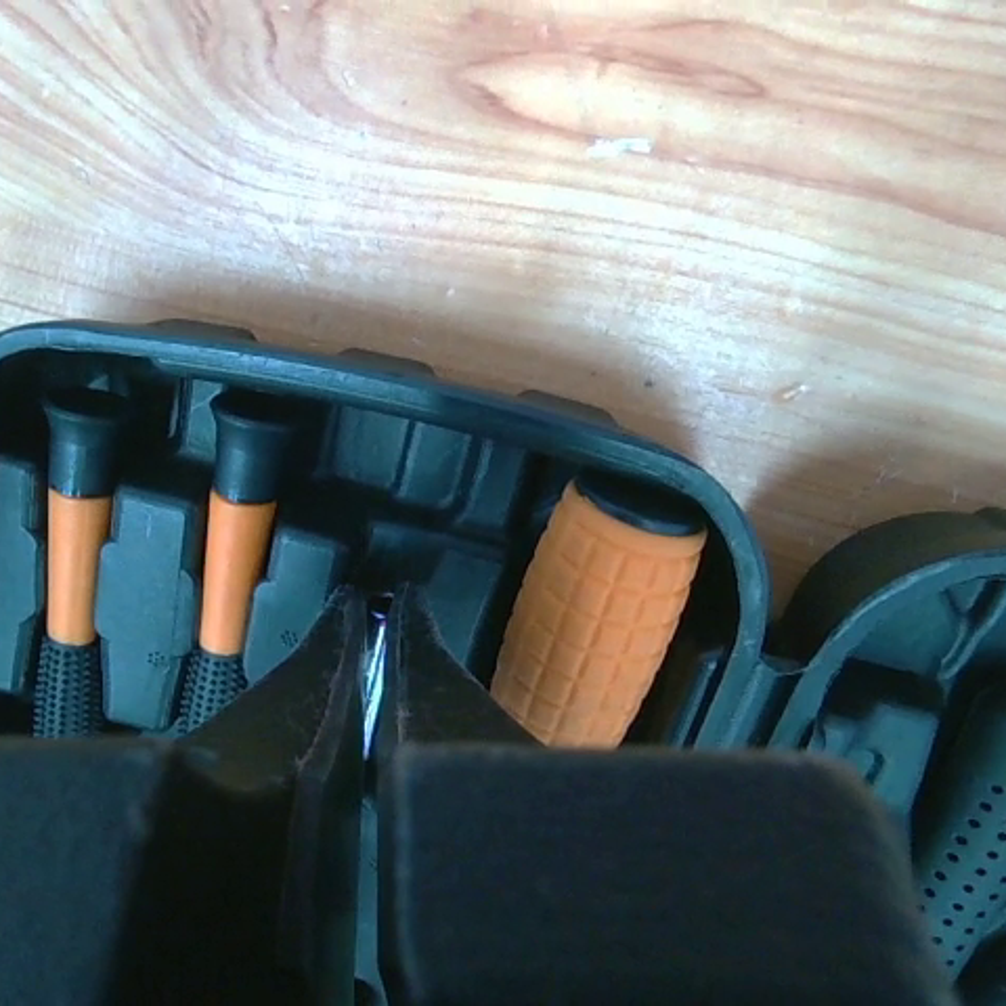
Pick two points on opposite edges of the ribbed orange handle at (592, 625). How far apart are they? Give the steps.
Physical span: about 2.6 cm
Edges: (519, 598), (662, 651)
Span in the image = sqrt((662 - 519)^2 + (651 - 598)^2) = 153 px
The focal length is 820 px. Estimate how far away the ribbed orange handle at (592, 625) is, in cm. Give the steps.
Distance from the camera = focal length * physical span / span in the image = 820 * 2.6 / 153 = 13.9 cm
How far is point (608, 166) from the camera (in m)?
0.135
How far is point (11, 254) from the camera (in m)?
0.153
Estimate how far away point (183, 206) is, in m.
0.146
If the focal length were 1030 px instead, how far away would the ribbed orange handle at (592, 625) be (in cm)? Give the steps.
Distance from the camera = focal length * physical span / span in the image = 1030 * 2.6 / 153 = 17.5 cm
